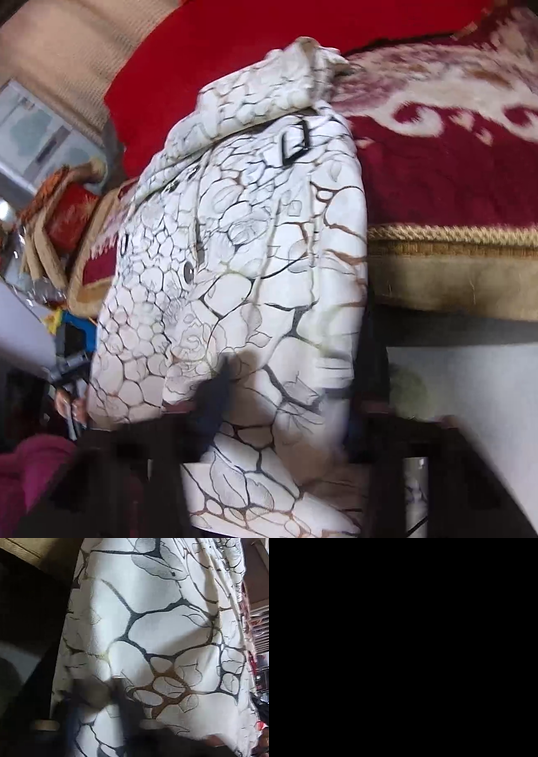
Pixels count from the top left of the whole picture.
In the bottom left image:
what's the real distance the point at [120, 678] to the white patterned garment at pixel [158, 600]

approx 5.4 centimeters

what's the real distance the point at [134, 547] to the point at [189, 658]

approx 7.7 centimeters

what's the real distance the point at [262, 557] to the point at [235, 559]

approx 104.8 centimeters

